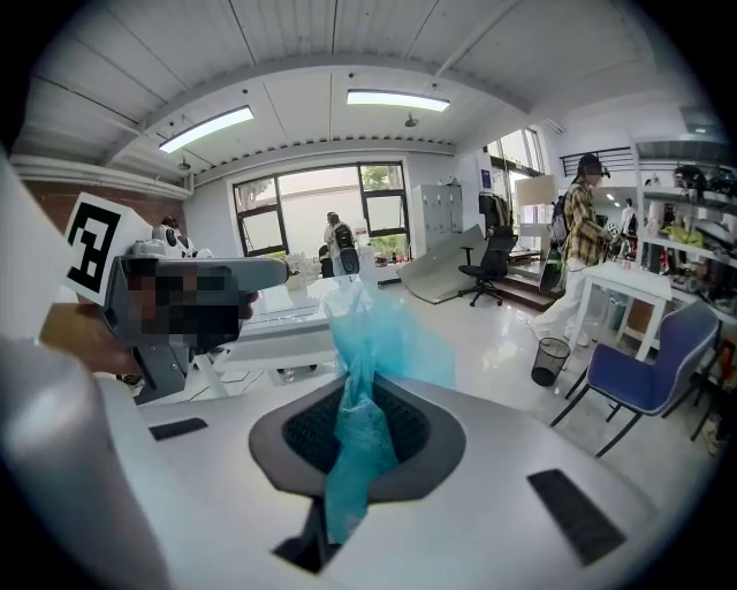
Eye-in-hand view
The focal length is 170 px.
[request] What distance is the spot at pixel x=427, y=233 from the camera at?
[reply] 2.979 metres
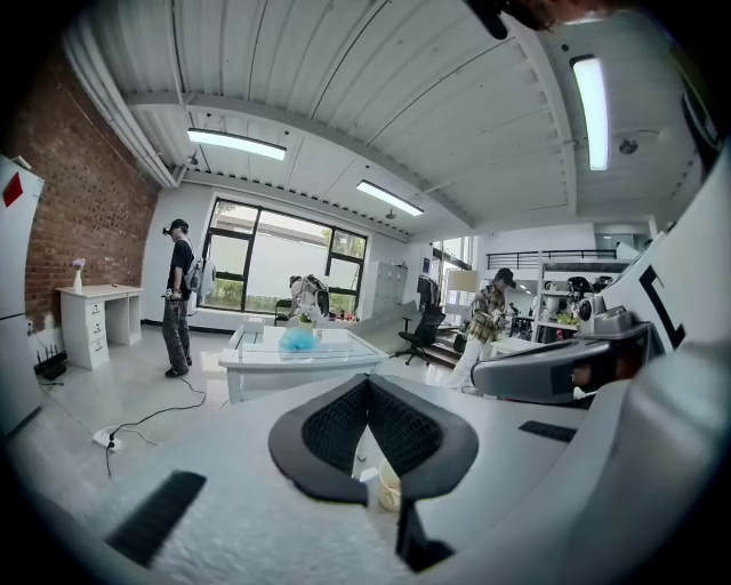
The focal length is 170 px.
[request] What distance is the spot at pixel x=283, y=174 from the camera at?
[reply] 2.413 metres
